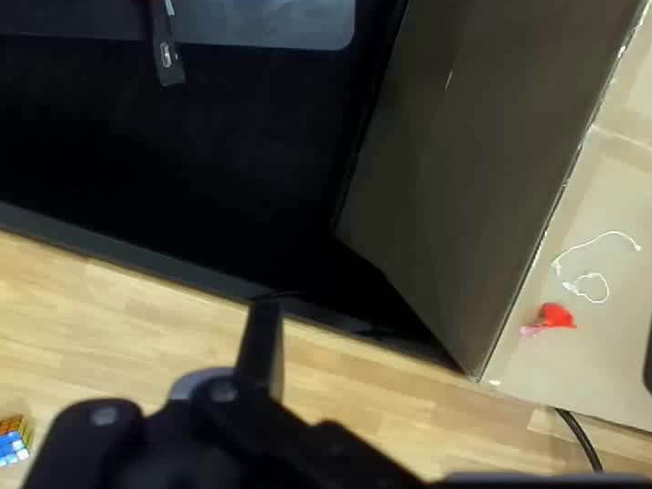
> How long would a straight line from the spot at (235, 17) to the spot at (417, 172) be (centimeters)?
roughly 48 cm
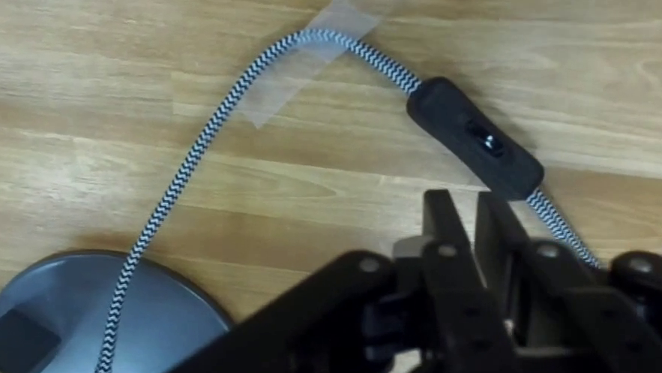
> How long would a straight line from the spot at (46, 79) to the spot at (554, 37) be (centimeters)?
roughly 21 cm
